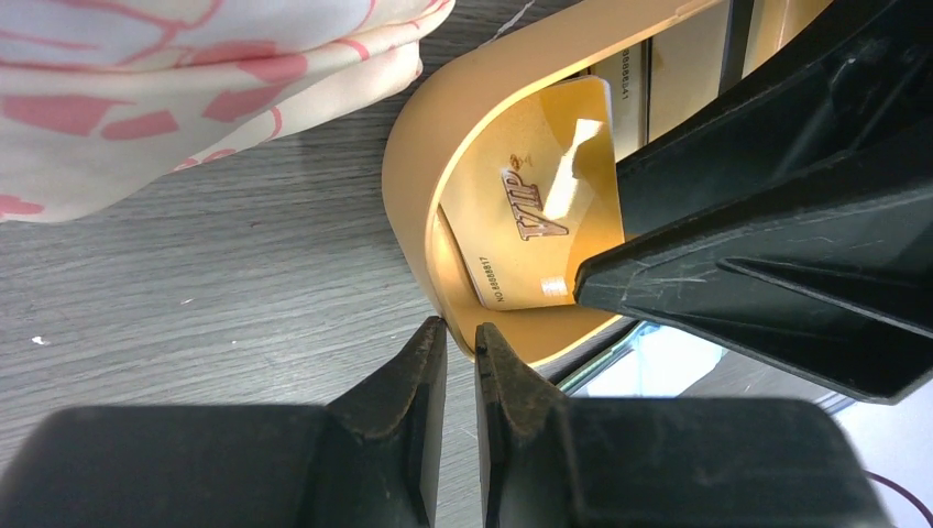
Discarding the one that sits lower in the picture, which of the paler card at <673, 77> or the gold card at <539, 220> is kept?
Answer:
the paler card
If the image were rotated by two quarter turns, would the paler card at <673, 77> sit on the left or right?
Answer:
left
